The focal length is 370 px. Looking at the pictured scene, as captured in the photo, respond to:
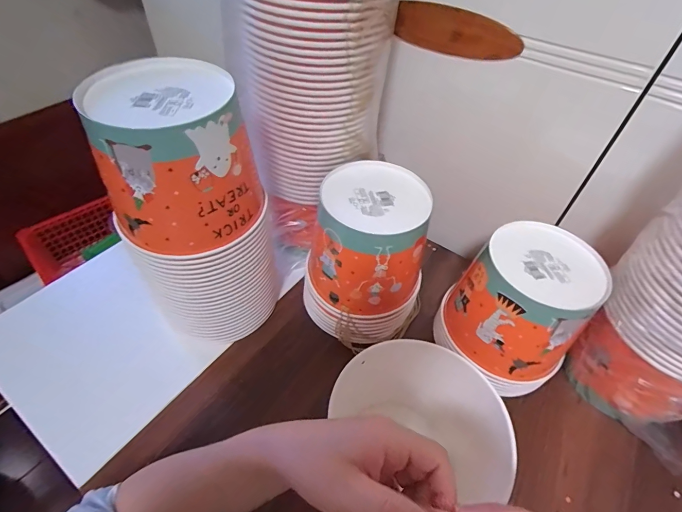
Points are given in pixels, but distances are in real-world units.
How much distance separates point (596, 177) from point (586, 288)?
15.9 centimetres

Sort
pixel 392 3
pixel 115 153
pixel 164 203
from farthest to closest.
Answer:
pixel 392 3, pixel 164 203, pixel 115 153

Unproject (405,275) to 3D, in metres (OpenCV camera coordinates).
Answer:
(0.078, 0.024, 0.446)

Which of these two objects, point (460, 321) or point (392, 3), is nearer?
point (392, 3)

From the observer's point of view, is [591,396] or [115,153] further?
[591,396]

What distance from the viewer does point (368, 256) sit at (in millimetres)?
406

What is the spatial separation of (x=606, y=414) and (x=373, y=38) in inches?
20.92

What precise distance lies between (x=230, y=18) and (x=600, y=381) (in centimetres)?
60.3

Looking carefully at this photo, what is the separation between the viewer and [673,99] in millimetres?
384

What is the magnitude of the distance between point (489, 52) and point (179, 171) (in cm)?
38.5

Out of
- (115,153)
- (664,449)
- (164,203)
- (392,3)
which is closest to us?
(115,153)

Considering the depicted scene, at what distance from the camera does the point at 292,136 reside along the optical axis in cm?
44.8

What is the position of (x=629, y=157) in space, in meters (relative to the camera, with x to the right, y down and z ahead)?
(0.336, -0.115, 0.434)

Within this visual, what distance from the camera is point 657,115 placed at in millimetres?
397

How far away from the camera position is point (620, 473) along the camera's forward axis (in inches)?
17.01

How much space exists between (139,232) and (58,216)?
2.344 feet

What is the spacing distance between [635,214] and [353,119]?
36.7 centimetres

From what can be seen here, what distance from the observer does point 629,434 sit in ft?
1.53

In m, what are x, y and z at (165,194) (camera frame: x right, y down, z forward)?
(-0.152, -0.053, 0.323)

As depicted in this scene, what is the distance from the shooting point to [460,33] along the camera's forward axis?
1.493ft

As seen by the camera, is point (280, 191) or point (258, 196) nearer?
point (258, 196)

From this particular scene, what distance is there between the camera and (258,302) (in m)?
0.51

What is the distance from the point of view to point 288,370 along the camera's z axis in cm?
49.7
